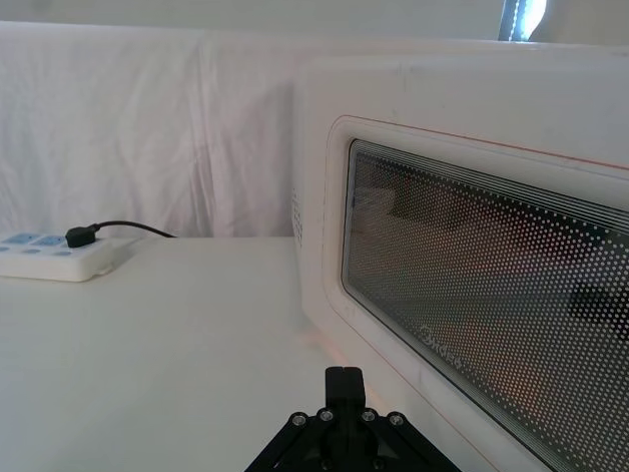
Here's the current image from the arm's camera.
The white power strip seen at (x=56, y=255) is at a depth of 48 centimeters.
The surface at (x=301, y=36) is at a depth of 61 centimeters.
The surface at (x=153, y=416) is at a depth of 29 centimeters.
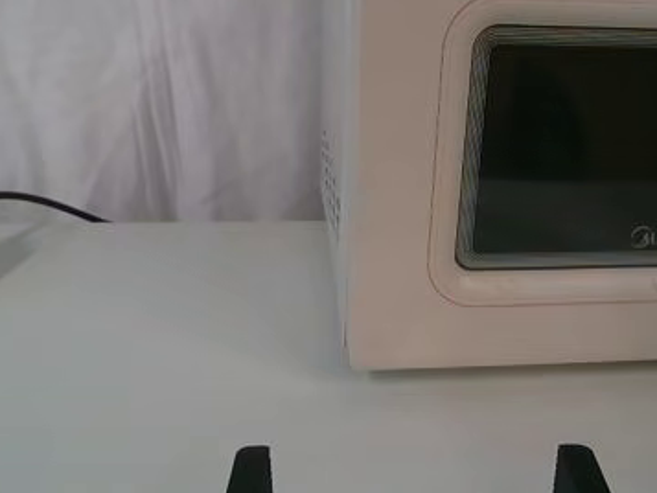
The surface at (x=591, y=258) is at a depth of 38 centimeters.
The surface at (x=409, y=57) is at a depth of 32 centimeters.
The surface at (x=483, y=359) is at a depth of 40 centimeters.
